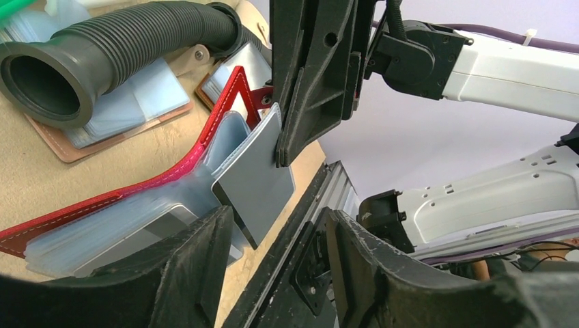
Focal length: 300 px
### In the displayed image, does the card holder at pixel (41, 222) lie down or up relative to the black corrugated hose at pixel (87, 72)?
down

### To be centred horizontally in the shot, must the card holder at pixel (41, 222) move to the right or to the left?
right

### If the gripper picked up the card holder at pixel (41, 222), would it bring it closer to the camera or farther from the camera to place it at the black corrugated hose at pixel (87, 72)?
farther

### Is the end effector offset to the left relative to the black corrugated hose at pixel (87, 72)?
no

